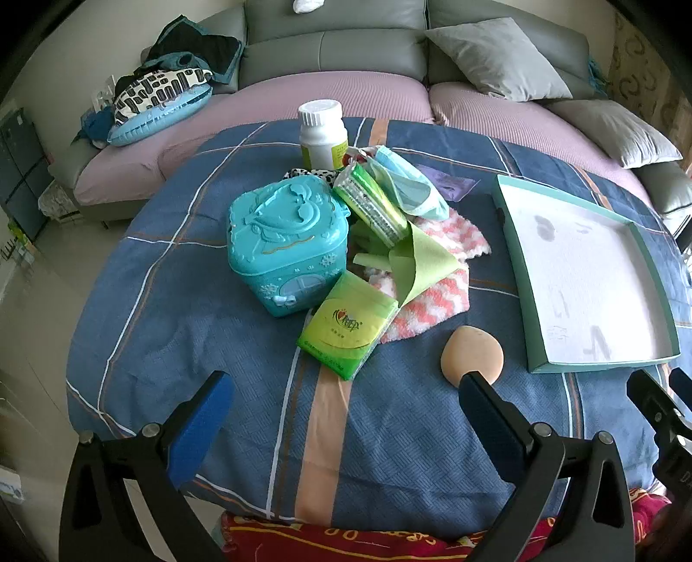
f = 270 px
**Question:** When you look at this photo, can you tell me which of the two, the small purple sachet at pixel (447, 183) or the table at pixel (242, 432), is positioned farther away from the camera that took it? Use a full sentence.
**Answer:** Between the small purple sachet at pixel (447, 183) and the table at pixel (242, 432), the object deeper in the scene is the small purple sachet.

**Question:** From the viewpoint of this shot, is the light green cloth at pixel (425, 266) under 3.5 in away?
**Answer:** no

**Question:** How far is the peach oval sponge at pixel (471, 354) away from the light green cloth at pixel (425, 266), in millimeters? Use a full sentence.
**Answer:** Measured in 3D, the distance from the peach oval sponge at pixel (471, 354) to the light green cloth at pixel (425, 266) is 77 mm.

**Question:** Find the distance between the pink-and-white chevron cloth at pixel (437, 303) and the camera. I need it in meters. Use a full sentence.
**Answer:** In this image, the depth of the pink-and-white chevron cloth at pixel (437, 303) is roughly 0.188 m.

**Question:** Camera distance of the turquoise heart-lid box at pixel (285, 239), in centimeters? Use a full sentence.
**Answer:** From the lens, the turquoise heart-lid box at pixel (285, 239) is about 15.5 cm away.

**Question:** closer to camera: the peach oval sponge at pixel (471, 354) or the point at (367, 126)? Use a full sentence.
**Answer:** When the peach oval sponge at pixel (471, 354) and the point at (367, 126) are compared by distance to the camera, the closer is the peach oval sponge at pixel (471, 354).

